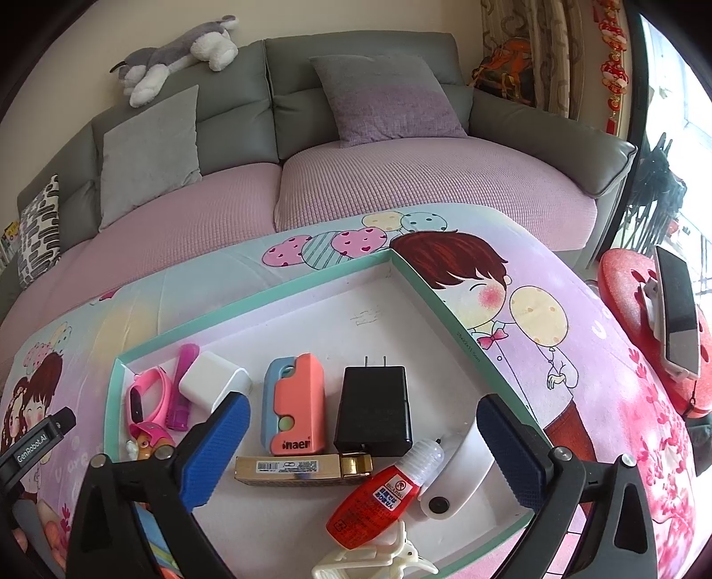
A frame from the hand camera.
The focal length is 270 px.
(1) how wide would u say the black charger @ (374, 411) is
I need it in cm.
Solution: Approximately 3.9 cm.
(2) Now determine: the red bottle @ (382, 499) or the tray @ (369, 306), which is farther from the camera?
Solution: The tray.
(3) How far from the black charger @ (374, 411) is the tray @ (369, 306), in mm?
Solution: Approximately 108 mm.
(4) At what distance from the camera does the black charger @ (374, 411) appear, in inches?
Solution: Approximately 5.7 in.
